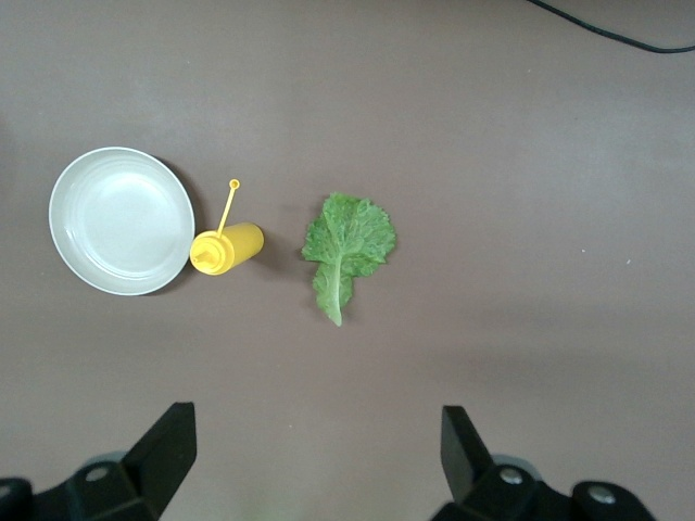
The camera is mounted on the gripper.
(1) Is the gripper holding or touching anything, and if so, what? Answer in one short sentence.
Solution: The black gripper parts at the bottom of the photo don't appear to be holding or touching any object.
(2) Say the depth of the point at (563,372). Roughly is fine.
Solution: About 604 millimetres
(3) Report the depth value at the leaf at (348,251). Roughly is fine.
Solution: About 559 millimetres
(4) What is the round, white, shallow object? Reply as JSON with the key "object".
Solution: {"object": "plate"}
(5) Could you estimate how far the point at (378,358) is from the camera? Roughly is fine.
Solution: About 609 millimetres
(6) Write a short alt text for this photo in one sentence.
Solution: A white plate, a yellow squeeze bottle and a green lettuce leaf lie on a plain grey-brown surface, with black robot parts at the bottom edge.
